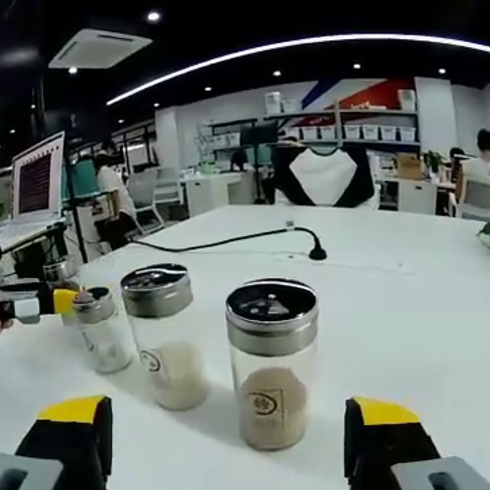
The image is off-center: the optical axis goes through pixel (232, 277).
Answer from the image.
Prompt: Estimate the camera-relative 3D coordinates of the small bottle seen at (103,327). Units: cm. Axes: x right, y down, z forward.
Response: (-12.5, 5.4, 26.1)

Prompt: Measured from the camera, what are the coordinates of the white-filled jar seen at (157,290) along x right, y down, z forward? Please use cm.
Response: (-4.9, 1.2, 19.1)

